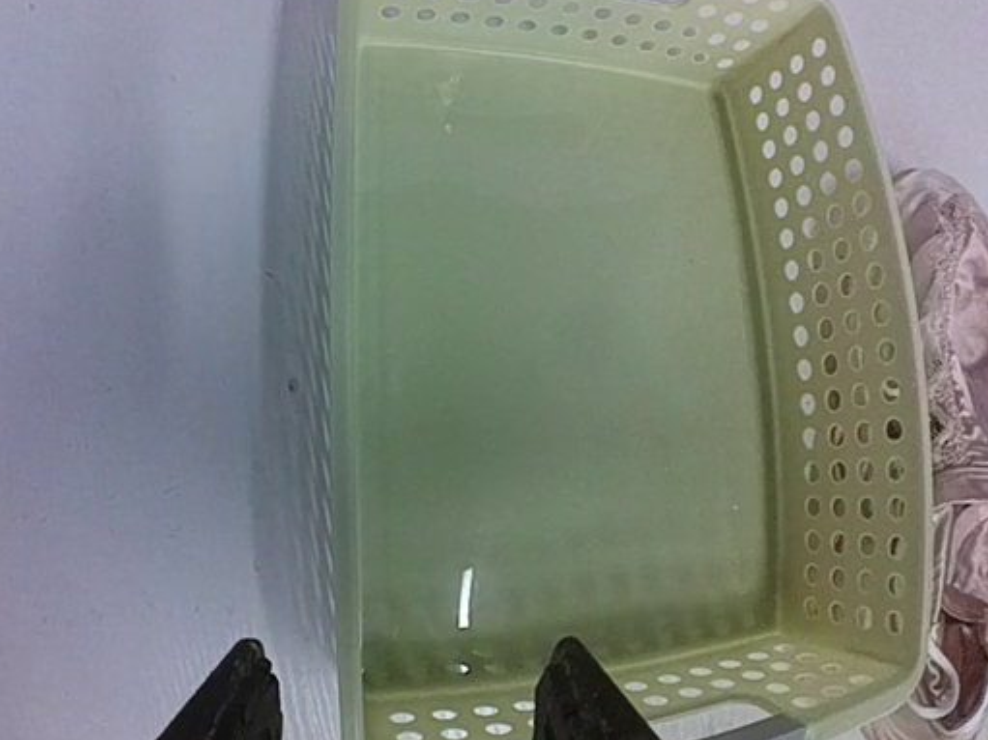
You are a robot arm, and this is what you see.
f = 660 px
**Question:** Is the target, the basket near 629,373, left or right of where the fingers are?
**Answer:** Going by the photo, right.

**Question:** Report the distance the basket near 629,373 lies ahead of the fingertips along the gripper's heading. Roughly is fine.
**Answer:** About 7 in along the axis.

